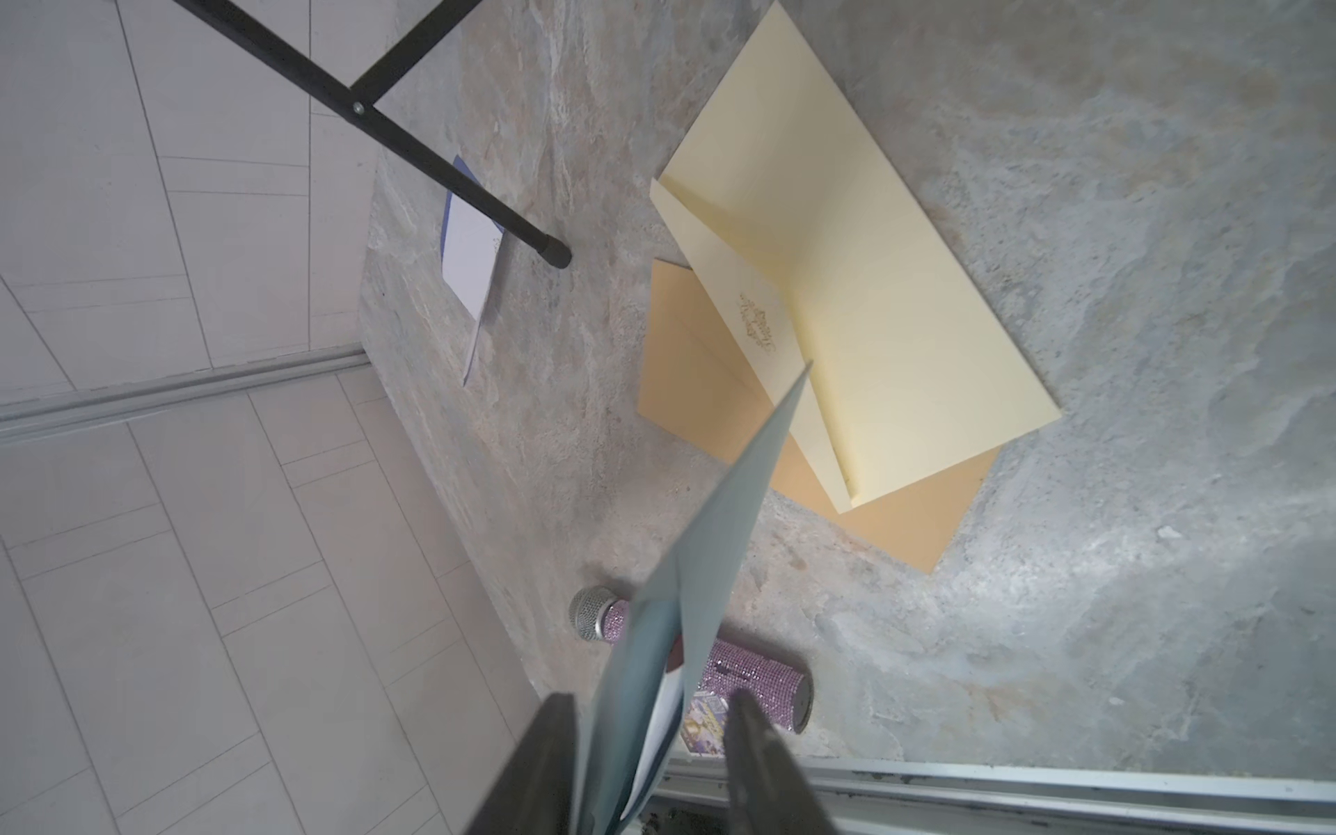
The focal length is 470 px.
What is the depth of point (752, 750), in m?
0.075
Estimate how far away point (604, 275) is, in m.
0.359
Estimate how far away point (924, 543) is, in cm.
25.6
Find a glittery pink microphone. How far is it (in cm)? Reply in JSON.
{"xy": [735, 668], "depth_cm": 34.6}
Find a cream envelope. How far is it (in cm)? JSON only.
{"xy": [832, 276], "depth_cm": 24.4}
